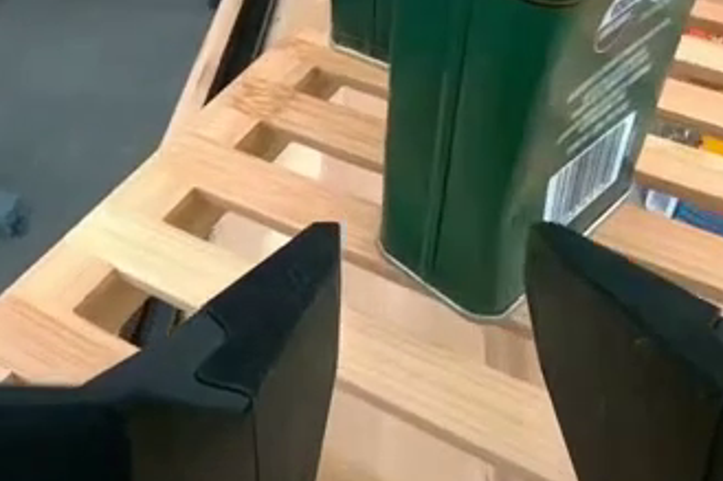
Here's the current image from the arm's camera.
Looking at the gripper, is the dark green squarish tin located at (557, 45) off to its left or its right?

right

